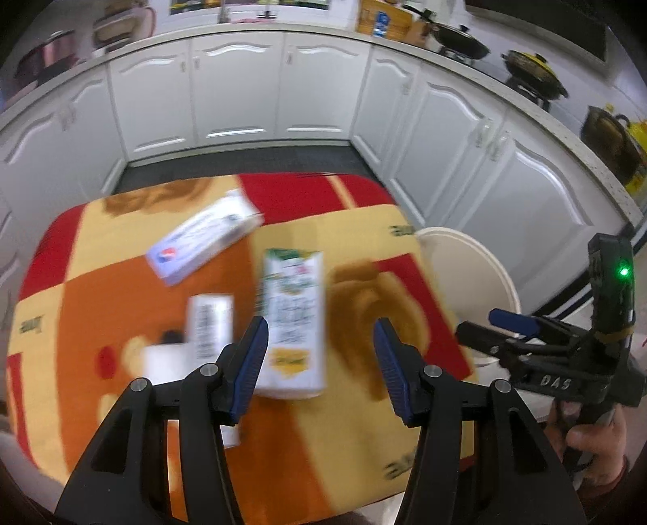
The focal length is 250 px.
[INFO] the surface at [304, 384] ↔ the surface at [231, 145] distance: 141.9 centimeters
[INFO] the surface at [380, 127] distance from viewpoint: 108.8 centimeters
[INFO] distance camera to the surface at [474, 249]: 43.1 centimeters
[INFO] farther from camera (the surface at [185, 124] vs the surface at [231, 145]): the surface at [231, 145]
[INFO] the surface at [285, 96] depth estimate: 109.0 centimeters
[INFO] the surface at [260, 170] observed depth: 118.7 centimeters
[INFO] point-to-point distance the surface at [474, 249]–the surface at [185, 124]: 138.8 centimeters
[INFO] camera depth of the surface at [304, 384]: 14.9 centimeters
